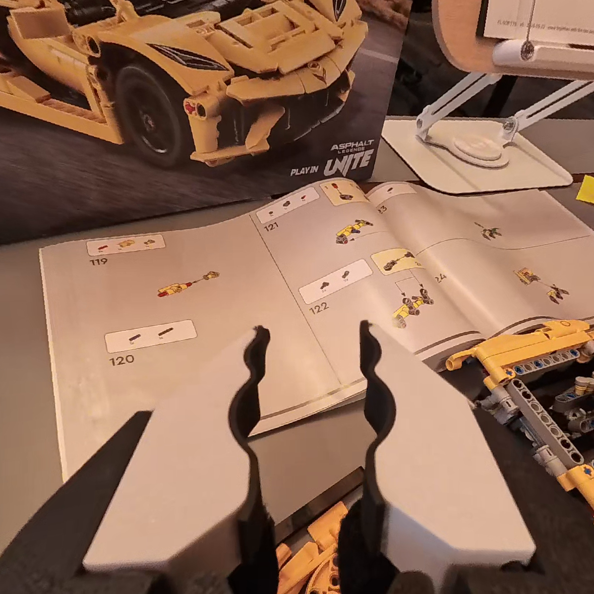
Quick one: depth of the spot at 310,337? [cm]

27.1 cm.

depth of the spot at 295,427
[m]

0.230 m.

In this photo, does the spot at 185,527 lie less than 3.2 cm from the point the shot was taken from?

Nope

